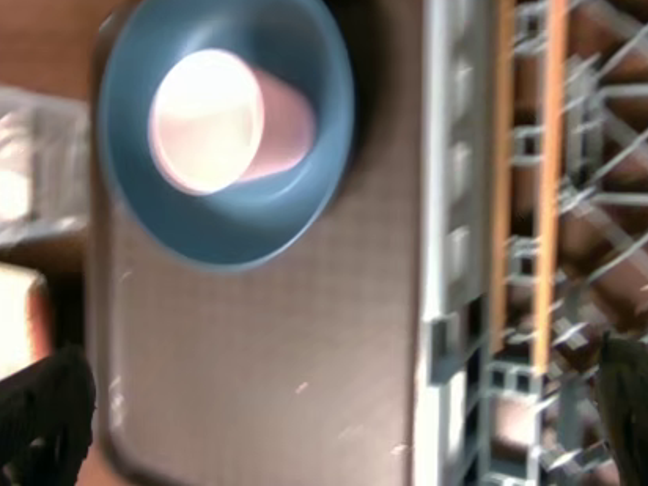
[request] Is the gripper more to the left than the brown tray near x=255, y=360 is?
1: Yes
2: No
[reply] 2: No
[request] In gripper-forward terms, how far away is the brown tray near x=255, y=360 from the tips?
1: 37.8 cm
2: 22.7 cm
[reply] 2: 22.7 cm
